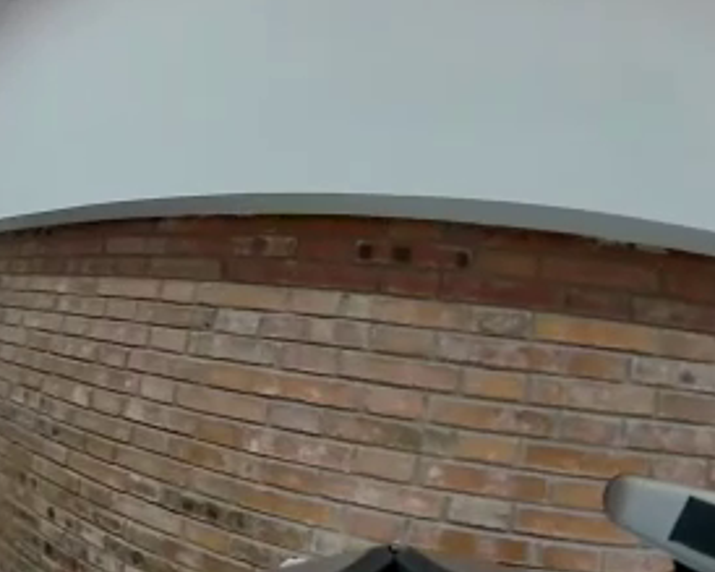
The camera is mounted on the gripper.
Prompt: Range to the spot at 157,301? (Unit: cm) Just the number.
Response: 91.8

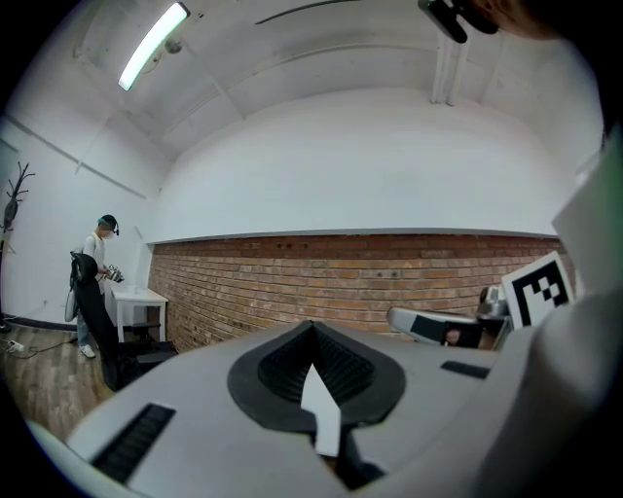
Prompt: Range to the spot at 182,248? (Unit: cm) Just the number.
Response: 134.7

